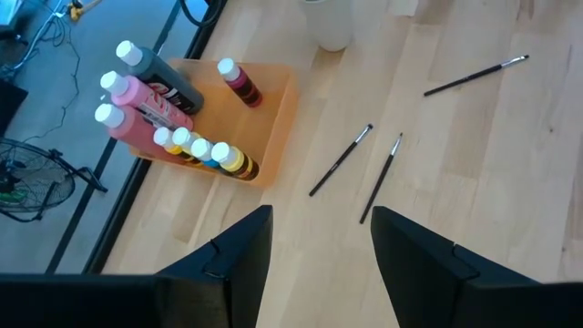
| depth to the point at (37,230) | 179.9 cm. |
| proximity winner the point at (410,68) vs the point at (125,283) | The point at (125,283). |
| the point at (300,231) distance to camera | 42.6 cm. |
| estimated depth of the point at (341,104) | 46.6 cm. |
